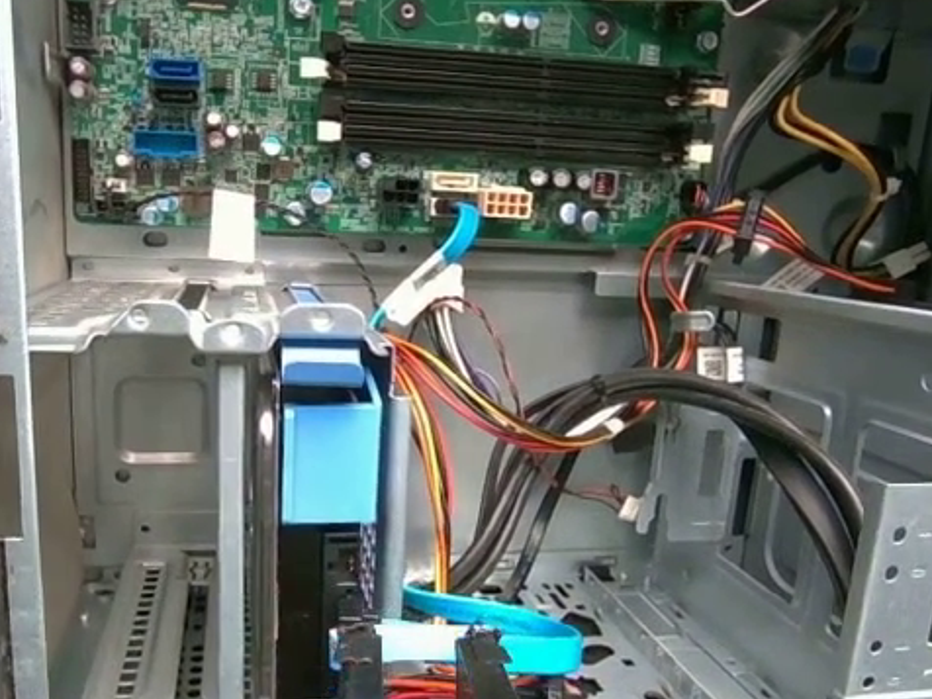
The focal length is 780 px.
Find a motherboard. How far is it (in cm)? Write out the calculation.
Location: (363, 65)
Opposite edges: (63, 75), (713, 75)
Size in the image = 713 − 63 = 650 px
True size ≈ 23.7 cm
Distance from the camera = focal length × true size ÷ size in the image = 780 × 23.7 ÷ 650 = 28.4 cm
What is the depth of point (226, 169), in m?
0.282
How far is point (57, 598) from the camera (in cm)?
26.1
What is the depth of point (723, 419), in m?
0.289
